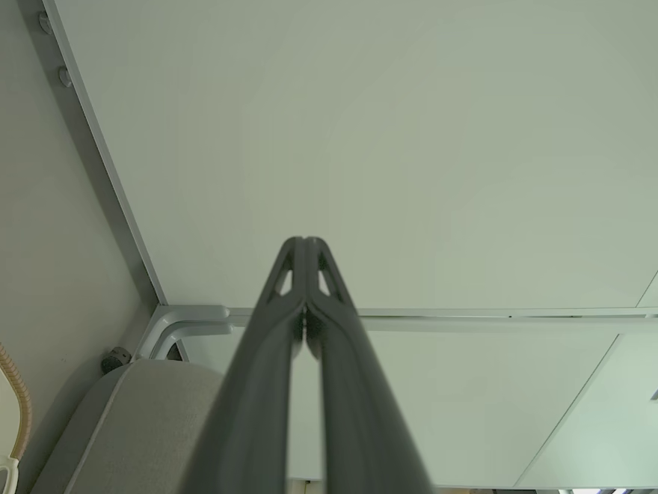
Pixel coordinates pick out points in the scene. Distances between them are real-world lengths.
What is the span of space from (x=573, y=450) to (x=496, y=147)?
1224 mm

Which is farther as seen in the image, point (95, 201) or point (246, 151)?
point (95, 201)

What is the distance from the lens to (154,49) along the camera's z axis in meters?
0.536

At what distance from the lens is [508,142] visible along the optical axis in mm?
634

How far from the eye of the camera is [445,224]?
75.0 cm

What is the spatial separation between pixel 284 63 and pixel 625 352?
3.513 ft

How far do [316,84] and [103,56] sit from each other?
0.351 metres

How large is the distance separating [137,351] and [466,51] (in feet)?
2.911

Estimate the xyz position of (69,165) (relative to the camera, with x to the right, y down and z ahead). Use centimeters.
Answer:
(-49.3, -15.5, 64.1)

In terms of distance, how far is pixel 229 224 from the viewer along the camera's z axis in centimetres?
75.0

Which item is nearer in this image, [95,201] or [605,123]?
[605,123]

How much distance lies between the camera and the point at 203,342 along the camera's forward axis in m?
0.999

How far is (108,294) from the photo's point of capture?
0.769 metres

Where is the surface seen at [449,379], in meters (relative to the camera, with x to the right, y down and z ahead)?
(0.338, 0.369, 1.072)

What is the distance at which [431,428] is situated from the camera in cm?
124.1

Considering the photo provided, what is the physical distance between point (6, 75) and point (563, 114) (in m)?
0.881

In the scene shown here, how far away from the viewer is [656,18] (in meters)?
0.512

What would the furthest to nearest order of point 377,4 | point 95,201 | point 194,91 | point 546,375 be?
1. point 546,375
2. point 95,201
3. point 194,91
4. point 377,4

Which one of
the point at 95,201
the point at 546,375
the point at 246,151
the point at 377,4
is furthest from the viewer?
the point at 546,375

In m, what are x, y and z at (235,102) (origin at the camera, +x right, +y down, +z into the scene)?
(-0.156, -0.245, 0.592)

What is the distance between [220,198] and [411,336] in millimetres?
594

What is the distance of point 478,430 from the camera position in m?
1.241

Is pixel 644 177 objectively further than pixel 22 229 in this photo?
Yes
